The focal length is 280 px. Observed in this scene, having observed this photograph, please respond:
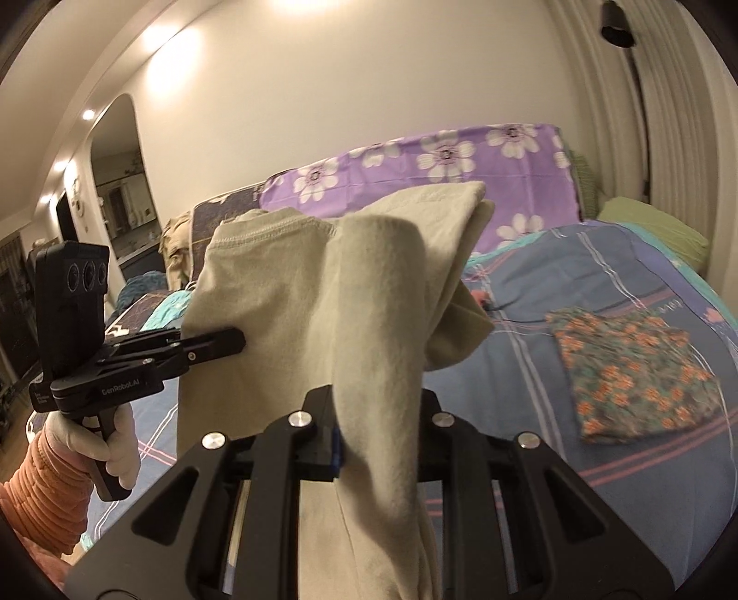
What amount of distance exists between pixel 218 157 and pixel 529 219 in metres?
1.682

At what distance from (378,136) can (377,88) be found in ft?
0.869

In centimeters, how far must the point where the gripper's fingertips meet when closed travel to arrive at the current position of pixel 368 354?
5.4

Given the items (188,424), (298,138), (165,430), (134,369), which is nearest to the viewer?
(134,369)

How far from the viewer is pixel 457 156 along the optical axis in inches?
41.15

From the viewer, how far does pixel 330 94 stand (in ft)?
3.823

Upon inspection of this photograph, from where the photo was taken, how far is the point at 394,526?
6.7 cm

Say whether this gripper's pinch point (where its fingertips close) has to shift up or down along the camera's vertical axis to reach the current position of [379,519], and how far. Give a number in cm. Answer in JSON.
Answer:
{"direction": "down", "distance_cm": 3.6}

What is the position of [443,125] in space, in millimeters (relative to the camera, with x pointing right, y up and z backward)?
(350, 783, -1135)

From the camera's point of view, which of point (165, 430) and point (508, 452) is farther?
point (165, 430)

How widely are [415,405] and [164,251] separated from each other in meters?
1.896

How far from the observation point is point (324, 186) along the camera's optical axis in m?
1.214

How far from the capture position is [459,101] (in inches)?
42.45

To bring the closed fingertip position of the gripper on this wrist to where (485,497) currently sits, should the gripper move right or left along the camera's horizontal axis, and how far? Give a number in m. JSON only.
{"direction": "right", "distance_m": 0.025}

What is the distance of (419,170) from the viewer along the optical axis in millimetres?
1089

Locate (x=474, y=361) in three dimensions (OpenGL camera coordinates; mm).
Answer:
(154, -101, -388)

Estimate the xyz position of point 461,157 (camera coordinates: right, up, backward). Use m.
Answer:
(0.384, 0.560, -1.041)

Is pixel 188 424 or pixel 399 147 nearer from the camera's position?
pixel 188 424

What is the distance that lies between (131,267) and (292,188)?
8.609 ft

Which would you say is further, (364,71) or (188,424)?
(364,71)

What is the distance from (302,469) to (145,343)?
184mm

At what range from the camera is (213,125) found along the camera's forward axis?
51.58 inches

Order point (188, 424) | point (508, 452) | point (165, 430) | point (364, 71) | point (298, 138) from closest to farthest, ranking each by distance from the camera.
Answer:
point (508, 452)
point (188, 424)
point (165, 430)
point (364, 71)
point (298, 138)

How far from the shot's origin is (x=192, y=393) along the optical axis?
0.540ft

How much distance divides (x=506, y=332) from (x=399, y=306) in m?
0.412

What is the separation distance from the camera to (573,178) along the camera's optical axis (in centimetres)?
89.8

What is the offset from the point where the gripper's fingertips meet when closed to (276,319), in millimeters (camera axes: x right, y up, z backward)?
(-70, 17, -70)
